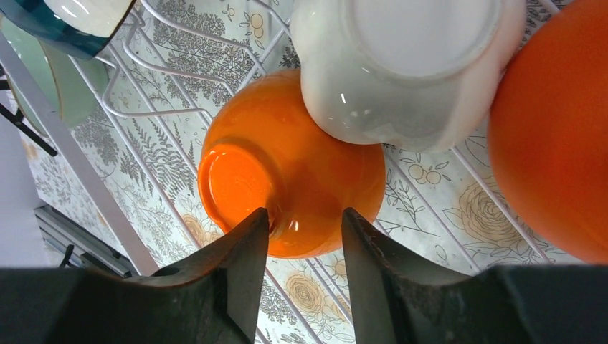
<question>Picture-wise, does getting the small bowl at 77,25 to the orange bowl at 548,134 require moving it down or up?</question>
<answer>Down.</answer>
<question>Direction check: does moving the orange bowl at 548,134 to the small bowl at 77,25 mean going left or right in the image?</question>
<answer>Left.</answer>
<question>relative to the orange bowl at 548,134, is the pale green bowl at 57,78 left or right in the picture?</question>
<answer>Left.</answer>
